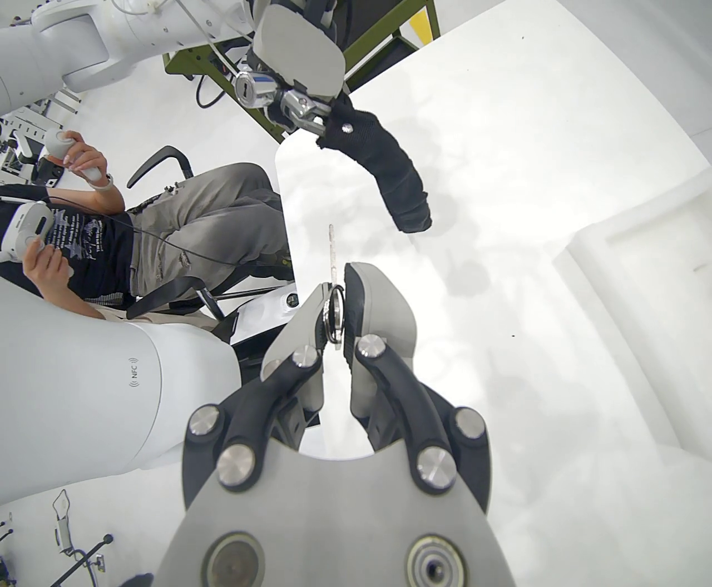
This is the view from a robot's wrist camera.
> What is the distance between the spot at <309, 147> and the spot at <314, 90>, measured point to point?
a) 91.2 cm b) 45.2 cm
b
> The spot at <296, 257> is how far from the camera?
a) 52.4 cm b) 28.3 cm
a
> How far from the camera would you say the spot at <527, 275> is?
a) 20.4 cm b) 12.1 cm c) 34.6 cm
c
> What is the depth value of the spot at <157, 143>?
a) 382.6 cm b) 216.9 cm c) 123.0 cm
b
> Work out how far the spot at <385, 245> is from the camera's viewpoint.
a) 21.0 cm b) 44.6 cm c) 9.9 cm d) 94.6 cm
b
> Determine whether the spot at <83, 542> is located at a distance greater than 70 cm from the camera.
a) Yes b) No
a
